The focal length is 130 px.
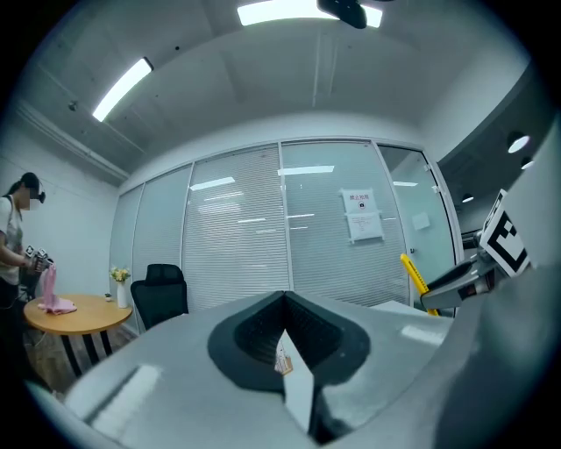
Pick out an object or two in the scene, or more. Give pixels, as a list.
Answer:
- knife (415,274)

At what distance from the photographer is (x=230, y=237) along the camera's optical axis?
1114 millimetres

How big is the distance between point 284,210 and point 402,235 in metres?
1.12

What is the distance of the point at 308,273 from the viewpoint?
0.99 meters

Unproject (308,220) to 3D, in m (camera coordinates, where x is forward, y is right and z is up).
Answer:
(1.085, 0.215, 0.052)

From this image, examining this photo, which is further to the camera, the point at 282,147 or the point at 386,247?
the point at 282,147

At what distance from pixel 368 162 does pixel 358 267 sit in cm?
104.7

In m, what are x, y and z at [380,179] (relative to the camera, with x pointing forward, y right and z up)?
(1.106, 0.973, 0.474)

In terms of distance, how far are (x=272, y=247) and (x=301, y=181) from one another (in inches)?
25.34

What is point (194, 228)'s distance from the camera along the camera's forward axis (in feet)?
3.85

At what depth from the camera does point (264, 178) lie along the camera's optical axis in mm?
1210

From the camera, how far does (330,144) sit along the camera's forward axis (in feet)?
4.07

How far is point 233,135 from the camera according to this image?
4.564ft

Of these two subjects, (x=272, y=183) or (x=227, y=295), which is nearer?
(x=227, y=295)

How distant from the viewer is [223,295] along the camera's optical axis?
3.303 ft

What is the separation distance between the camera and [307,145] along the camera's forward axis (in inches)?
49.58

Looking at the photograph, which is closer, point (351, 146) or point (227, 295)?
point (227, 295)

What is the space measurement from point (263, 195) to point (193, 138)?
60.58 inches
